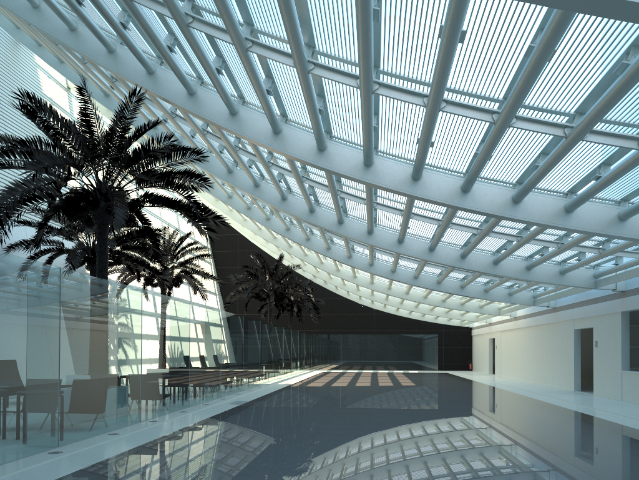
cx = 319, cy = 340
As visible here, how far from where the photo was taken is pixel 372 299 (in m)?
34.6

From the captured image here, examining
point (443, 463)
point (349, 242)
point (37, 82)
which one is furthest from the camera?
point (37, 82)

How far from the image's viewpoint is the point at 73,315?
27.5 feet

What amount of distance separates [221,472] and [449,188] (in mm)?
6832

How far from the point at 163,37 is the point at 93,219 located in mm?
3916

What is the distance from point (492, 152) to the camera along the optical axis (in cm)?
824

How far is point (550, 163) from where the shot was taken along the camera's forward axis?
8.07m

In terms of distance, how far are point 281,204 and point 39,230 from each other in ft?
22.9

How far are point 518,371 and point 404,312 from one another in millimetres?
13876

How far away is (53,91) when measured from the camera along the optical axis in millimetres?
22642

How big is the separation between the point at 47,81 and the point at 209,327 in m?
14.8

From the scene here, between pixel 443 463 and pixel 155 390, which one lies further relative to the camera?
pixel 155 390

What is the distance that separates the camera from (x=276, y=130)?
1050 centimetres

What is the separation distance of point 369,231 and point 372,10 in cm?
1050

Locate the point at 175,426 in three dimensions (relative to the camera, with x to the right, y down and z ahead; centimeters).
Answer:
(-279, 164, 1049)

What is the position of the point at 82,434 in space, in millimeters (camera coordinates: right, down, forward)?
(-3770, 1469, 8638)

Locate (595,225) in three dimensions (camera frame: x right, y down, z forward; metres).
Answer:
(5.08, -2.12, 10.00)

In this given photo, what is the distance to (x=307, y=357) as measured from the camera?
1501 inches

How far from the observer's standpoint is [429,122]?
25.4ft

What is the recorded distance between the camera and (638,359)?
17.4 meters

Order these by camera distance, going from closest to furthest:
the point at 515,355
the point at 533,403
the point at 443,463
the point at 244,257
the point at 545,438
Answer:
the point at 443,463
the point at 545,438
the point at 533,403
the point at 515,355
the point at 244,257

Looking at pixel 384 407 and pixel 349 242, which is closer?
pixel 384 407

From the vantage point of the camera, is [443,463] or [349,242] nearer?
[443,463]
